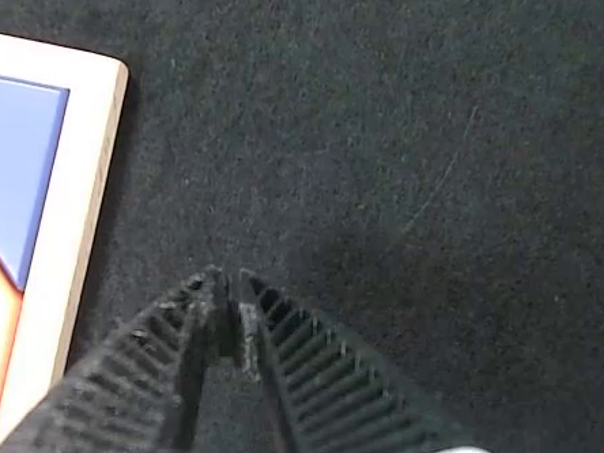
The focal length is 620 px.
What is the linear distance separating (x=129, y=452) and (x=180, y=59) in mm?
97

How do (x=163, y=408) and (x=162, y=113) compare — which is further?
(x=162, y=113)

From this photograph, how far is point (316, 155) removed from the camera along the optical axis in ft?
0.492

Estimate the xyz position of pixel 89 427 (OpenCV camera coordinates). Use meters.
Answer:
(-0.030, 0.028, 0.087)

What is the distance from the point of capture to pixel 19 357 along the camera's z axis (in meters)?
0.144

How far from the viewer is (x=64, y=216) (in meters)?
0.144

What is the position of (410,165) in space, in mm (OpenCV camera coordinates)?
(26, -15, 151)

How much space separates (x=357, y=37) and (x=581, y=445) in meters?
0.111

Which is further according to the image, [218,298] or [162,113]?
[162,113]

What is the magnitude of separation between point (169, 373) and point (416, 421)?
3.8 centimetres

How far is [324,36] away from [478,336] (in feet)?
0.268

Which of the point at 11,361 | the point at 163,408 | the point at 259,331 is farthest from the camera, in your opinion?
the point at 11,361

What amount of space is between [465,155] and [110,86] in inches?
3.41

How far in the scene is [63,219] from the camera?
14.4cm

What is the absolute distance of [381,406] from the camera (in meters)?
0.093

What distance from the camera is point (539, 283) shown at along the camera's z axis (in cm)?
15.2

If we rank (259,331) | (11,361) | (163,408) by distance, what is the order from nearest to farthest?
(163,408) < (259,331) < (11,361)

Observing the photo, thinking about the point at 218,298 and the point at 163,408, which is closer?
the point at 163,408

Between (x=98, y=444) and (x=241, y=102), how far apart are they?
89mm

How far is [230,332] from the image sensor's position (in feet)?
0.412

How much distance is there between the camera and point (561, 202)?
152 mm

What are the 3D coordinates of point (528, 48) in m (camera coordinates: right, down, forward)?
(0.055, -0.044, 0.153)

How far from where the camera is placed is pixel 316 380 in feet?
0.325
